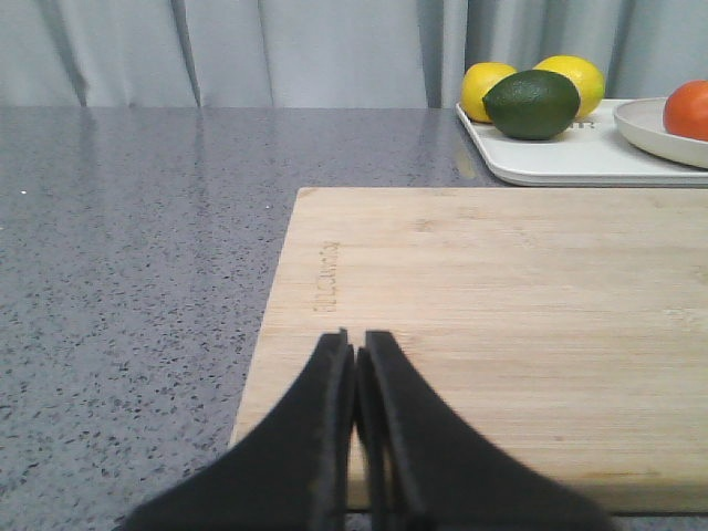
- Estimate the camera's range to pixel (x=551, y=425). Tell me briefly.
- About 18.0 cm from the camera.
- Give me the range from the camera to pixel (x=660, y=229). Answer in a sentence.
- It's roughly 31.6 cm from the lens.
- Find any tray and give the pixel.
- (x=553, y=160)
